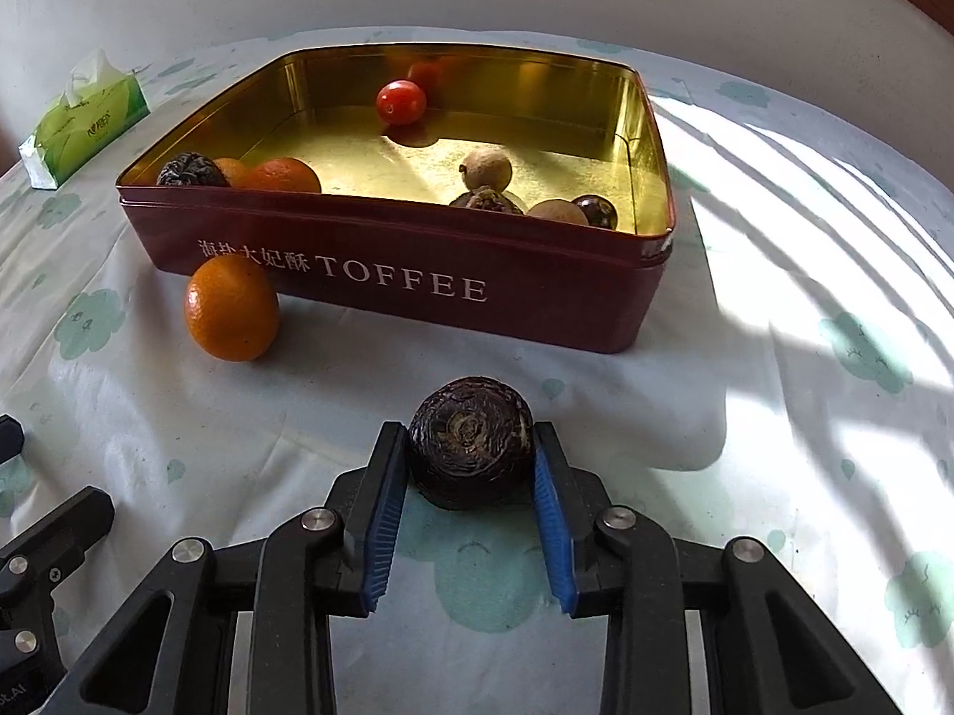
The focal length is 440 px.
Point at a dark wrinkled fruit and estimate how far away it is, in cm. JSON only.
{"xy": [470, 433], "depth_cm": 10.8}
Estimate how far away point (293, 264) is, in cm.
15.3
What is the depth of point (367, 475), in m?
0.09
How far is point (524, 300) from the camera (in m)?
0.14
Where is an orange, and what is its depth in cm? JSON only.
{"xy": [232, 300], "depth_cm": 13.1}
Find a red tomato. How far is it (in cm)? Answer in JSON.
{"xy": [399, 104], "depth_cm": 24.2}
